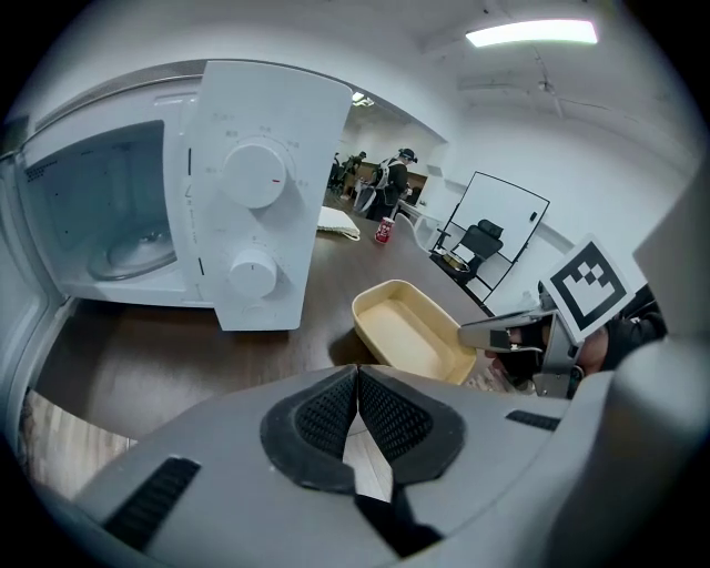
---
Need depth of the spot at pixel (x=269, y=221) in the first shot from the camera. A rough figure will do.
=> The spot at pixel (x=269, y=221) in the first shot sits about 11 centimetres away.
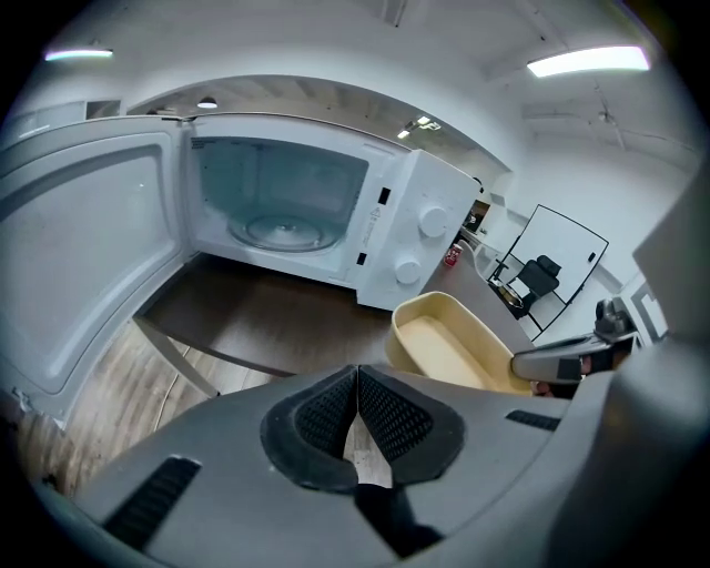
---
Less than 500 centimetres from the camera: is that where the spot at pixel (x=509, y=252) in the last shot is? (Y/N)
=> Y
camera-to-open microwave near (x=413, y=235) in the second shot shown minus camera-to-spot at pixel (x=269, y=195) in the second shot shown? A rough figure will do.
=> I'd say -19 centimetres.
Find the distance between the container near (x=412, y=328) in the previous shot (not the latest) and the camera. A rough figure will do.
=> Roughly 25 centimetres from the viewpoint.
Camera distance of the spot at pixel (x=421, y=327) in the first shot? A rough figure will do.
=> Roughly 25 centimetres.
